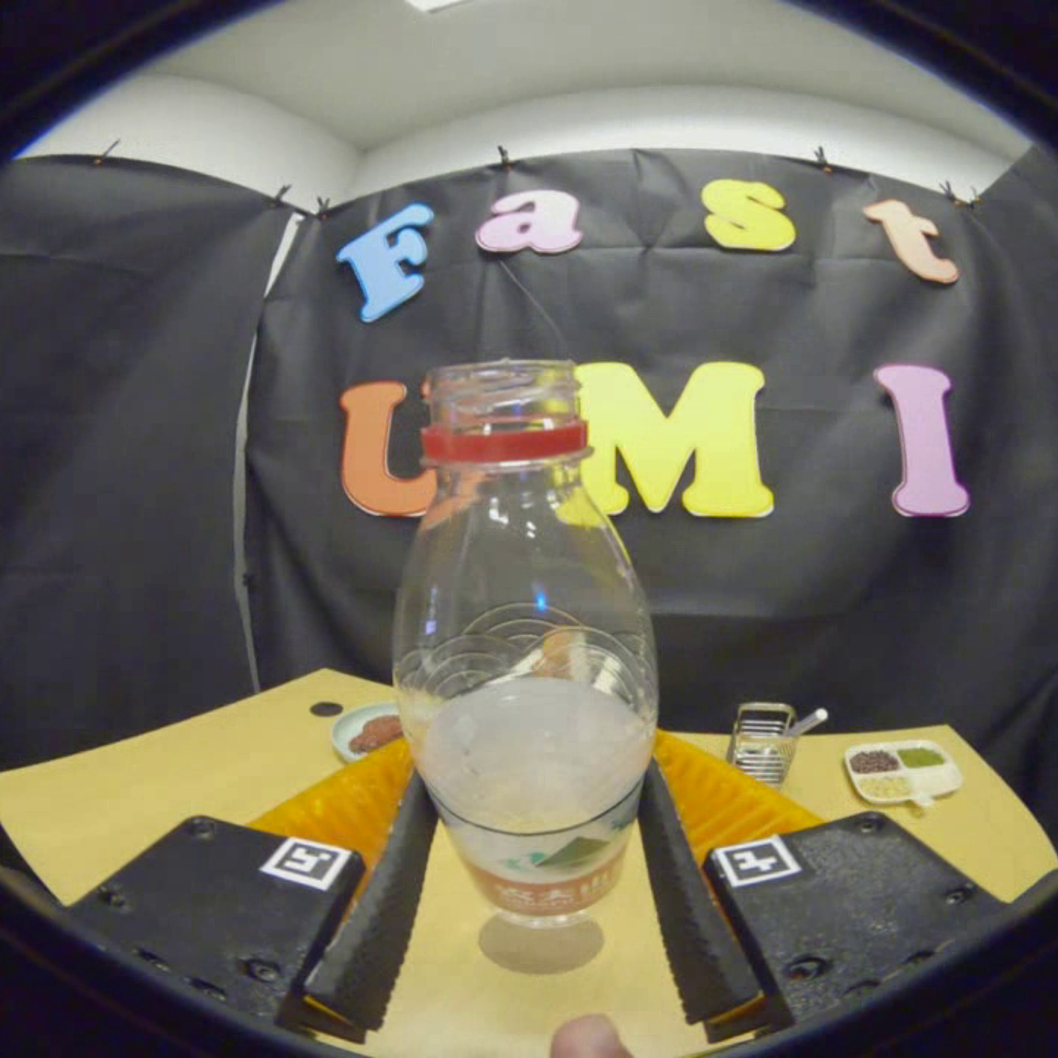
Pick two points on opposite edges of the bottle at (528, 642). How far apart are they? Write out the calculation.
True size ≈ 5.5 cm
Endpoints: (394, 657), (650, 630)
Size in pixels = √((650 - 394)² + (657 - 630)²) = 257 px
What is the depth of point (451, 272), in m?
0.903
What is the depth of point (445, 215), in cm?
91.8
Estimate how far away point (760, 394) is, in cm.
68.8
